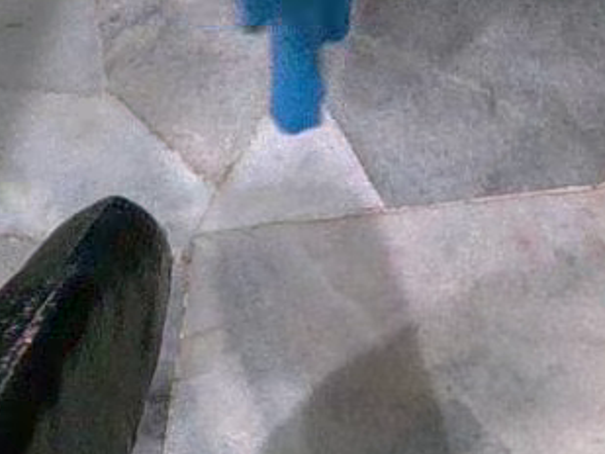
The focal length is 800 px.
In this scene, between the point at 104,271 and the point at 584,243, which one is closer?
the point at 104,271

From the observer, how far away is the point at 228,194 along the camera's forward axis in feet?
2.337

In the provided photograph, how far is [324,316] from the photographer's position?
2.196 feet

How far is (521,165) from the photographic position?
2.173 feet

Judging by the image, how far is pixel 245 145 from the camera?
720mm

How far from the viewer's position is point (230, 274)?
0.694 meters

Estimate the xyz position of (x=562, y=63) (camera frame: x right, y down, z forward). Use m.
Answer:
(0.226, -0.141, 0.676)

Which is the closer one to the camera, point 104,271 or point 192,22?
point 104,271

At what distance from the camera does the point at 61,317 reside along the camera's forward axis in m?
0.072

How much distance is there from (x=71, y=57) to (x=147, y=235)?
738mm

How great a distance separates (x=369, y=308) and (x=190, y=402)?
0.171 meters

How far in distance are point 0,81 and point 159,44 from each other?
0.167m

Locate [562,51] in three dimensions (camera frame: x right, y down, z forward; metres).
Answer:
(0.227, -0.152, 0.679)

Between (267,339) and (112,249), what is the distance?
59.6 cm

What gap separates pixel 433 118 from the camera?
2.256ft

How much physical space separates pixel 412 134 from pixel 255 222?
0.158 meters

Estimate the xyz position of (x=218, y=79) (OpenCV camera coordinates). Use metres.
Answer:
(-0.078, -0.137, 0.743)

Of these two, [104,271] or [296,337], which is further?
[296,337]

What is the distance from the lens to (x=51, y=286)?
7.6 centimetres

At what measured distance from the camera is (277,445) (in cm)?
65.1
